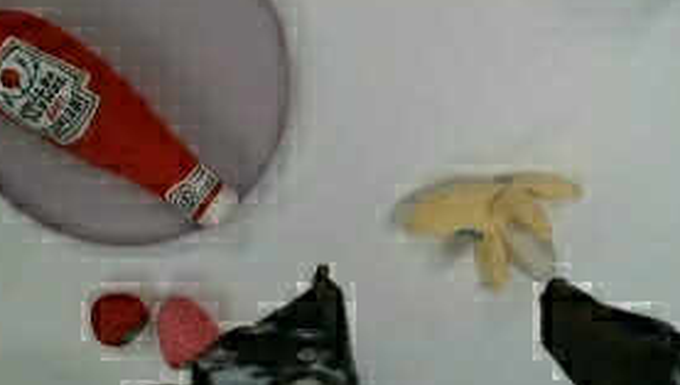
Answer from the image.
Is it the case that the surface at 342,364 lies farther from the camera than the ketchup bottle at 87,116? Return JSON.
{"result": false}
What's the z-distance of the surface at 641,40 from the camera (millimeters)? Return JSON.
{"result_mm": 607}
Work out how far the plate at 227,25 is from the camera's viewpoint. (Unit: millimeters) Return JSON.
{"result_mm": 572}
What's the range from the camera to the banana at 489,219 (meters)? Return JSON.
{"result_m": 0.583}
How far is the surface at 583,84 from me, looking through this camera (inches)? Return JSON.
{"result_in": 23.6}
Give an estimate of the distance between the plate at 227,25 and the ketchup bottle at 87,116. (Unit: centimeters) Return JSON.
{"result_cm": 13.2}
